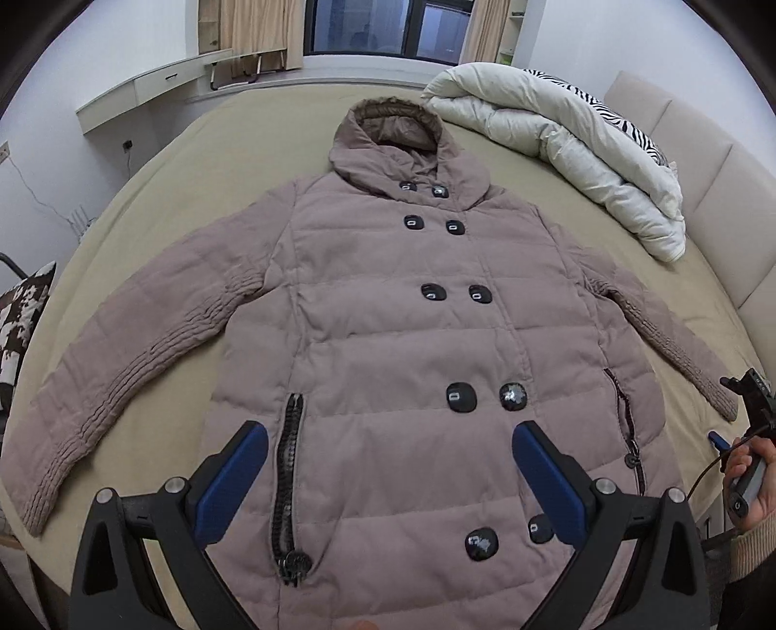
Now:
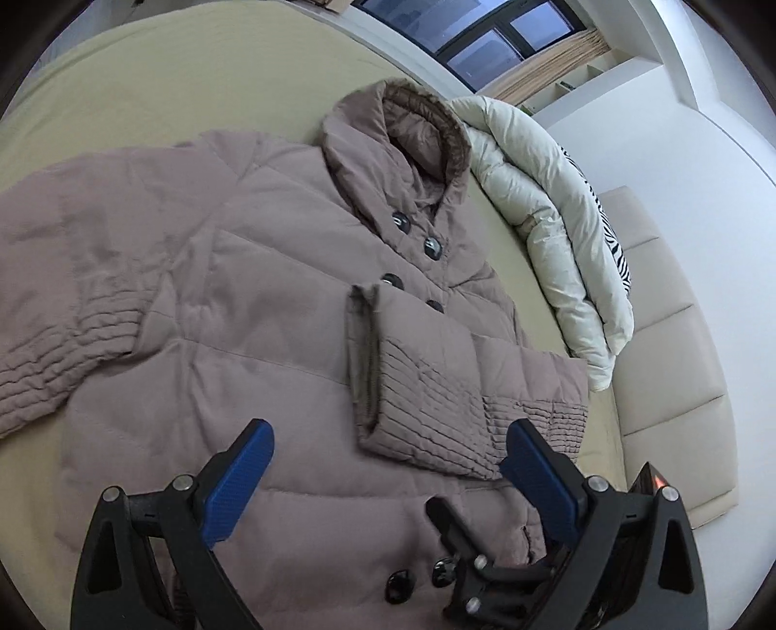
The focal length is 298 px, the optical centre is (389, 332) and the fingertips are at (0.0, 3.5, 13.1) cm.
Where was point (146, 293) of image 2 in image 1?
[262, 267]
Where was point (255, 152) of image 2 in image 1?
[295, 191]
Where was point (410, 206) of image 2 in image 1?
[408, 174]
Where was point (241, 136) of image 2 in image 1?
[282, 187]
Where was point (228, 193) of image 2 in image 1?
[290, 214]
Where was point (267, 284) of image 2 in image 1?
[329, 245]
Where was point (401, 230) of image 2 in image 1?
[410, 190]
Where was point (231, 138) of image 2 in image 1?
[277, 190]
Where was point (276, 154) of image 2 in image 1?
[309, 186]
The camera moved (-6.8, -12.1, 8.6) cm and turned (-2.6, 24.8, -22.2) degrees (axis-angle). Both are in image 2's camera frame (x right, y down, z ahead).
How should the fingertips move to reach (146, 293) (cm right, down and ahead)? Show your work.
Match in image 1: (262, 267)
Lens distortion: too large to triangulate
Depth by eye ≈ 11.6 cm
Right of the camera ≈ -12.7 cm
Down from the camera ≈ -2.0 cm
Offset = (right, down, depth) - fingertips = (-12.7, -2.0, 11.6) - (0.0, 3.5, 13.1) = (-12.7, -5.5, -1.5) cm
Between the fingers? no
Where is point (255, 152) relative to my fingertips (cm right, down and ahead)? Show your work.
Match in image 1: (295, 191)
Lens distortion: noticeable, but triangulation still works here
With the camera's turn undone = (295, 191) rotated by (2.6, -24.8, 22.2) degrees = (207, 79)
Shift in y = 79 - 152 = -73 px
Pixels from centre = 79 - 332 = -253 px
Depth = (focal length · move down - pixels from centre · move ahead) / shift = (298 · (-12.1) - (-253) · 8.6) / (-73) = (-3605.8 - (-2175.8)) / (-73) = -1430 / (-73) = 19.6 cm
Right of the camera ≈ -11.1 cm
Down from the camera ≈ -14.9 cm
Offset = (right, down, depth) - fingertips = (-11.1, -14.9, 19.6) - (0.0, 3.5, 13.1) = (-11.1, -18.4, 6.5) cm
Between the fingers? no
